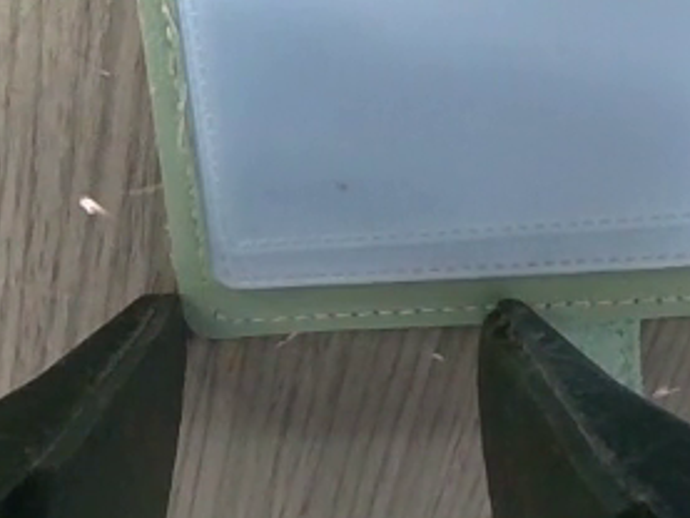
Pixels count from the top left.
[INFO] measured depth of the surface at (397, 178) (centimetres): 13.5
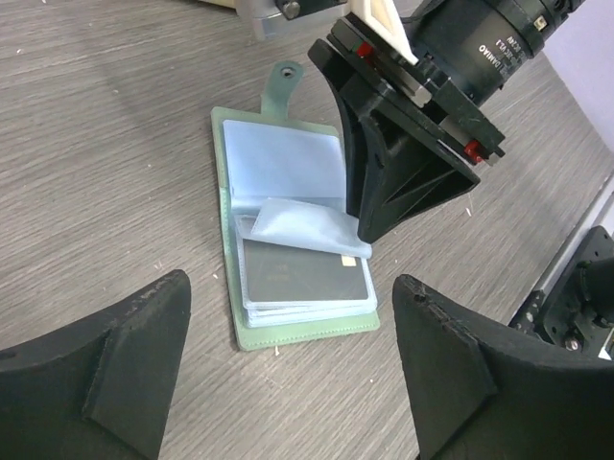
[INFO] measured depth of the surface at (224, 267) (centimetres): 25.1
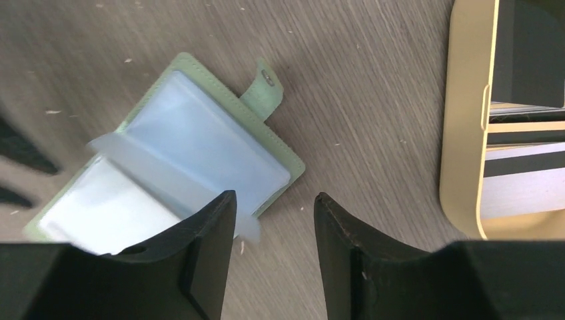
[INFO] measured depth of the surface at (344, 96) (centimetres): 19.4
